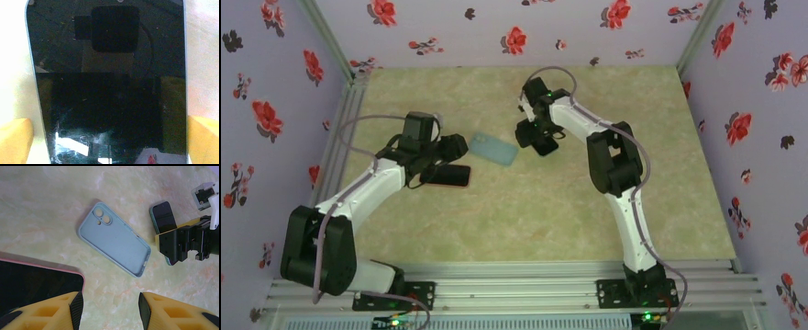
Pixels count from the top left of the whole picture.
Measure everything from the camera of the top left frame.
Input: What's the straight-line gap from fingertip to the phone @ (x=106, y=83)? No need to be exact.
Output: Something like 2 cm.
